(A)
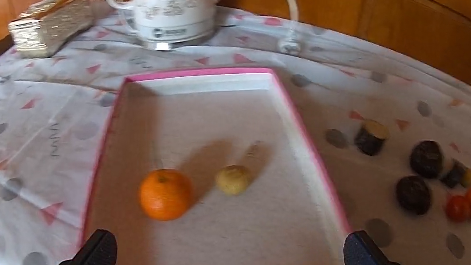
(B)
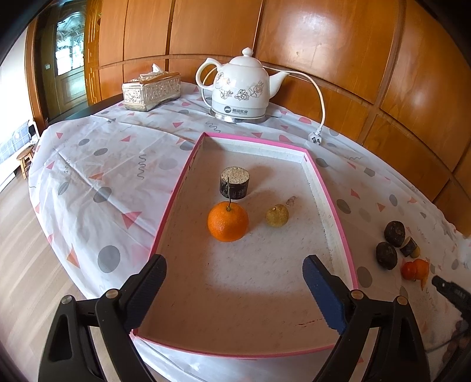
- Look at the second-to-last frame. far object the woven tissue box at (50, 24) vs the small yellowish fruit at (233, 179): The woven tissue box.
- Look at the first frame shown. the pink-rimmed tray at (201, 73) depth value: 32.6 centimeters.
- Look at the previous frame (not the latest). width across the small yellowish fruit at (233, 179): 2.8 centimeters.
